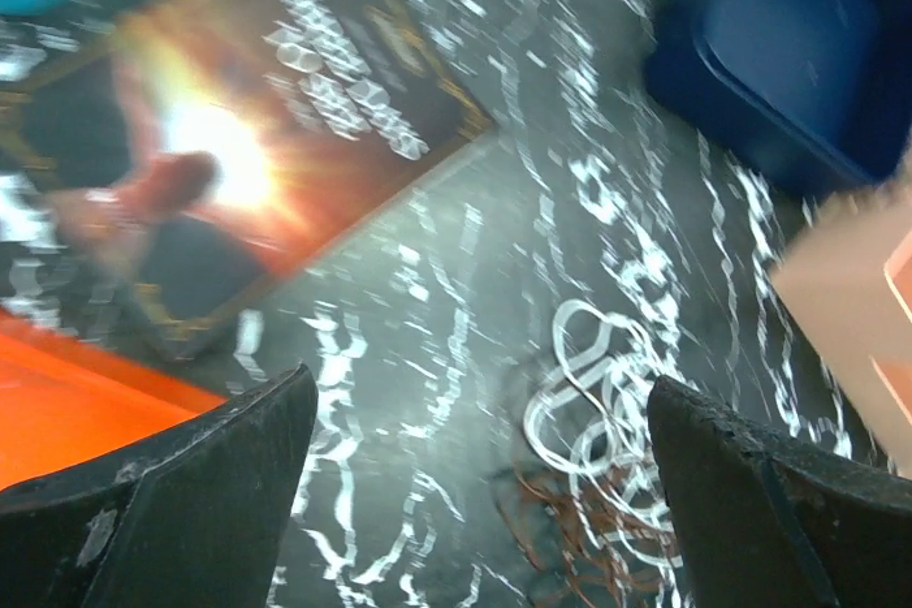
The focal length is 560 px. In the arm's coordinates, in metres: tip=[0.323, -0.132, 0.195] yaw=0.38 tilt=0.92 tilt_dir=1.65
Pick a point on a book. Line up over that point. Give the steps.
Book: at (214, 138)
Where the gripper would land: (365, 337)
Gap right in the picture ≈ -0.076 m
Gap up in the picture ≈ 0.100 m
Picture right, in the arm's axes = (cos(yaw), sin(yaw)) = (cos(0.38), sin(0.38)) = (0.929, 0.371)
Picture up, in the arm's axes = (-sin(yaw), cos(yaw)) = (-0.371, 0.929)
Move = gap right * picture right + gap up * picture up = -0.076 * (0.929, 0.371) + 0.100 * (-0.371, 0.929) = (-0.108, 0.065) m
Goal = tip + move = (0.323, -0.132) + (-0.108, 0.065) = (0.215, -0.067) m
Distance to move = sqrt((-0.108)^2 + 0.065^2) = 0.126 m
Lined up before the move (within 0.02 m)? 0.126 >= 0.02, so no
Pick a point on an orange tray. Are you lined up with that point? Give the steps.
Orange tray: at (52, 402)
Where the gripper would land: (365, 337)
Gap right in the picture ≈ -0.147 m
Gap up in the picture ≈ -0.028 m
Picture right, in the arm's axes = (cos(yaw), sin(yaw)) = (cos(0.38), sin(0.38)) = (0.929, 0.371)
Picture up, in the arm's axes = (-sin(yaw), cos(yaw)) = (-0.371, 0.929)
Move = gap right * picture right + gap up * picture up = -0.147 * (0.929, 0.371) + (-0.028) * (-0.371, 0.929) = (-0.126, -0.081) m
Goal = tip + move = (0.323, -0.132) + (-0.126, -0.081) = (0.197, -0.213) m
Distance to move = sqrt((-0.126)^2 + (-0.081)^2) = 0.150 m
Lined up (within 0.02 m)? 0.150 >= 0.02, so no
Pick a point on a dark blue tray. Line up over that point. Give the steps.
Dark blue tray: at (789, 69)
Where the gripper would land: (365, 337)
Gap right in the picture ≈ 0.313 m
Gap up in the picture ≈ 0.195 m
Picture right, in the arm's axes = (cos(yaw), sin(yaw)) = (cos(0.38), sin(0.38)) = (0.929, 0.371)
Picture up, in the arm's axes = (-sin(yaw), cos(yaw)) = (-0.371, 0.929)
Move = gap right * picture right + gap up * picture up = 0.313 * (0.929, 0.371) + 0.195 * (-0.371, 0.929) = (0.218, 0.297) m
Goal = tip + move = (0.323, -0.132) + (0.218, 0.297) = (0.541, 0.165) m
Distance to move = sqrt(0.218^2 + 0.297^2) = 0.368 m
Lined up before the move (within 0.02 m)? 0.368 >= 0.02, so no
